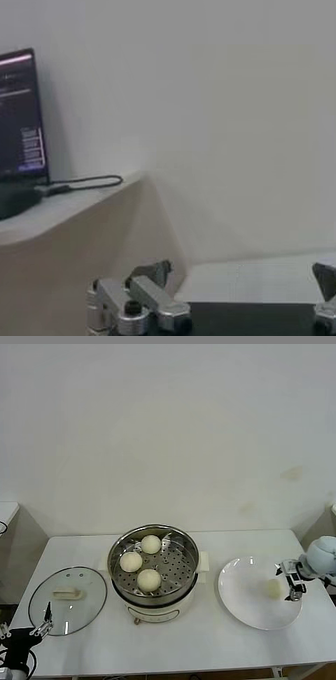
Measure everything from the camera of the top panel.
[request] Which is the more faraway one, pixel (316, 138) or pixel (117, 134)?
Options: pixel (117, 134) | pixel (316, 138)
[reply] pixel (117, 134)
[request] Tell me the distance between the camera and pixel (260, 194).
Options: 25.8 inches | 46.7 inches
[reply] 25.8 inches
[request] At what distance from the camera does pixel (260, 143) appear?
Options: 25.4 inches | 17.0 inches
[reply] 25.4 inches
[request] How far away does pixel (254, 68) sit from the point where this was shot?
Options: 24.9 inches | 3.3 inches | 12.7 inches | 6.5 inches
[reply] 24.9 inches
